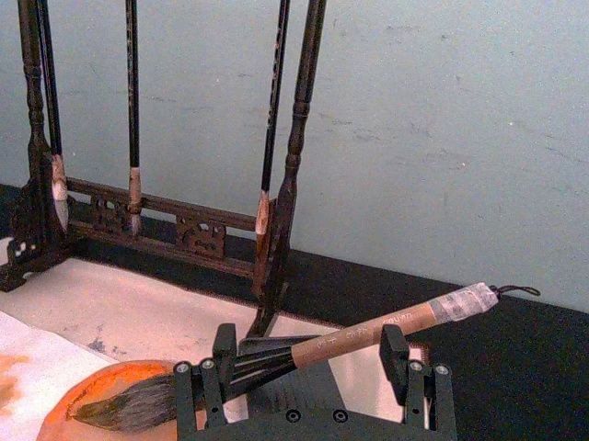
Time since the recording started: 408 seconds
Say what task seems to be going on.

The gripper seems to be picking up or putting down a large brush.

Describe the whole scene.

A dark carved wooden rack with several brushes hanging from it stands on a black surface in front of a pale blue-grey wall. In front of it, a large brush with a tan handle lies at an angle, its dark bristles over an orange round object. Black gripper fingers show at the bottom of the view, on either side of the brush.

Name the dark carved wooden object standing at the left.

It is a rack for hanging brushes.

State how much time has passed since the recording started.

408 seconds have passed since the recording started.

What is the distance between the camera and the point at column 84, row 390? Reply in plain English.

Roughly 239 millimetres.

I'm trying to figure out if the brush at column 368, row 335 or the surface at column 174, row 361 is closer to the camera. Which? Reply in plain English.

The brush at column 368, row 335, I think.

Estimate the distance between the camera and the surface at column 182, row 190. Reply in plain English.

Its depth is about 535 millimetres.

